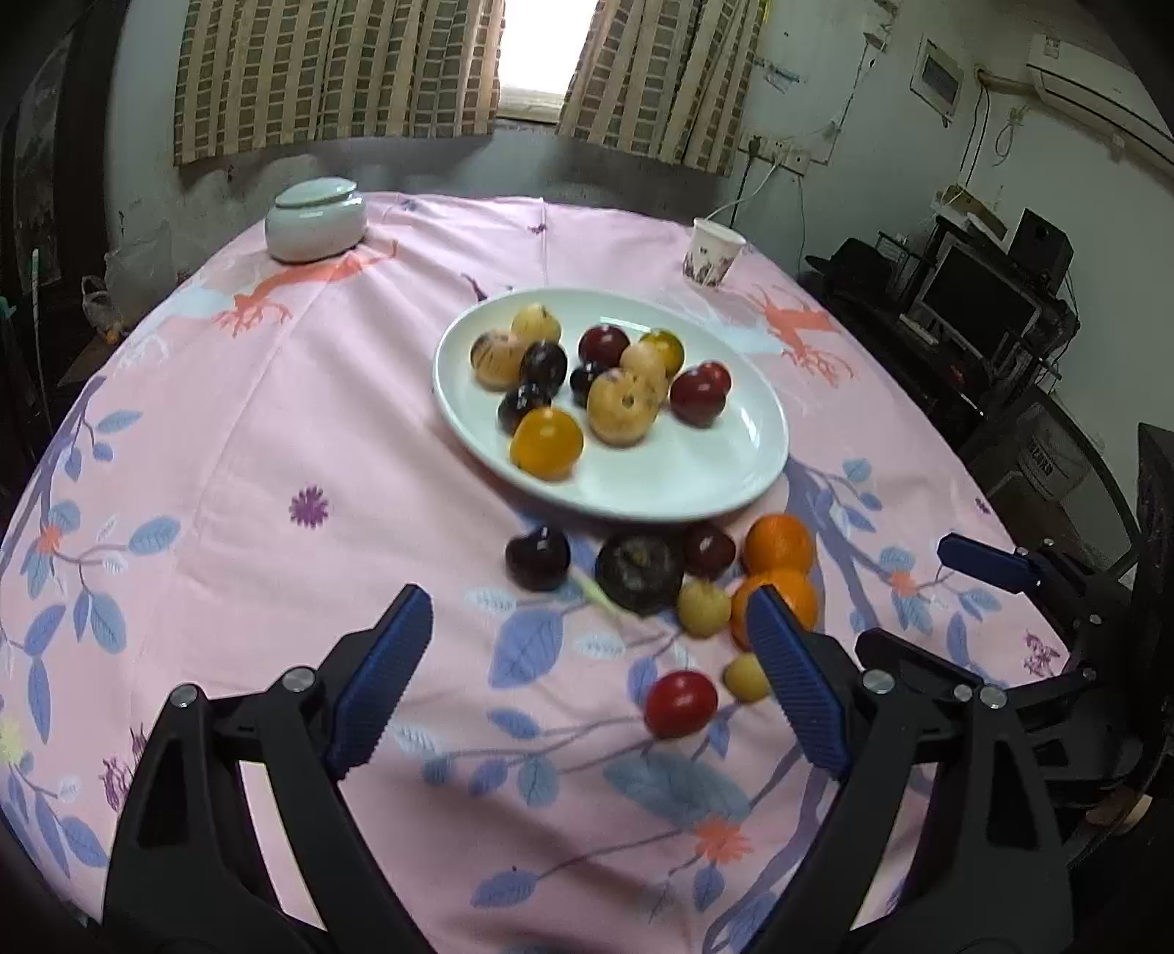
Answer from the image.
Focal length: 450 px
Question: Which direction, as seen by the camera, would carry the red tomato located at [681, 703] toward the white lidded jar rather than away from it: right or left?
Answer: left

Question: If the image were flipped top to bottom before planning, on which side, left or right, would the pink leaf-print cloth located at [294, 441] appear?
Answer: left

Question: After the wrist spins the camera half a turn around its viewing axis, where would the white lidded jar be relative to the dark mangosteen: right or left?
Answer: right

